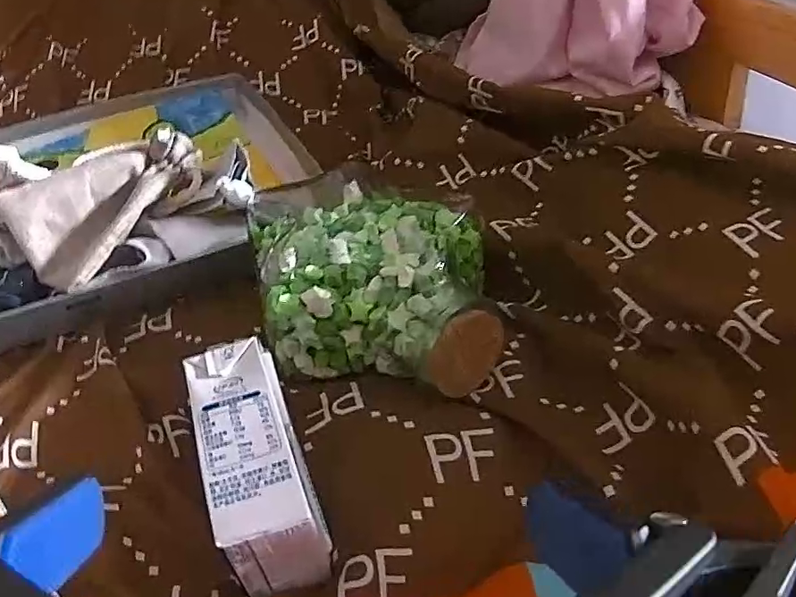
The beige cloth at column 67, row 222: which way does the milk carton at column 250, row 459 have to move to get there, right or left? Left.
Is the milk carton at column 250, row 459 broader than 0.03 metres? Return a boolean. True
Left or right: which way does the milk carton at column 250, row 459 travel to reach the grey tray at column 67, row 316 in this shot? Left.
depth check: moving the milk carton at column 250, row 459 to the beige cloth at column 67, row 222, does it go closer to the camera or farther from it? Farther.
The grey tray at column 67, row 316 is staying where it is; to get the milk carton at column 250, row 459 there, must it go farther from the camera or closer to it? Farther.
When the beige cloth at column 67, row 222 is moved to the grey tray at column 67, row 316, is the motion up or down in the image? Down.
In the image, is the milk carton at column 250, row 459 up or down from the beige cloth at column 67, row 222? Down.
